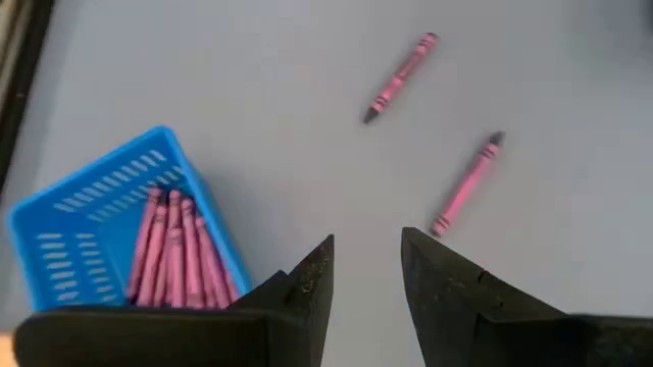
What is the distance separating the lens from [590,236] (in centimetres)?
22.4

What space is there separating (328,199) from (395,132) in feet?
0.238

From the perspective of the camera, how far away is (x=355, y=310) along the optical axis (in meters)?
0.226

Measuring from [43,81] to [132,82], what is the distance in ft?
0.271

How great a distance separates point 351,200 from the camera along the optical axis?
0.242 m

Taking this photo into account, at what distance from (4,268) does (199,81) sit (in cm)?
20.7

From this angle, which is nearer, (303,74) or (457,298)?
(457,298)

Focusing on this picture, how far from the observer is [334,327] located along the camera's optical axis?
0.224 meters

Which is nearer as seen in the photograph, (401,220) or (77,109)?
(401,220)

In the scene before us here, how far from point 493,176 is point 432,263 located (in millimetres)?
187

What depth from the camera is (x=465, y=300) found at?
6.3 cm

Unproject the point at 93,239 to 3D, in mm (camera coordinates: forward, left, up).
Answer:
(241, 174, -39)

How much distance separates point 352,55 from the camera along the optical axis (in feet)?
0.878

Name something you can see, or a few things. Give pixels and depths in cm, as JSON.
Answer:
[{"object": "blue tray", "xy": [76, 220], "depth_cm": 22.8}]

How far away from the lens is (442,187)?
9.41 inches

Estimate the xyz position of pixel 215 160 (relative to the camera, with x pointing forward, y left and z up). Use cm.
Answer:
(25.7, 8.9, 2.0)

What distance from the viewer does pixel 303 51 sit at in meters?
0.272

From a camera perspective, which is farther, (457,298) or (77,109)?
(77,109)
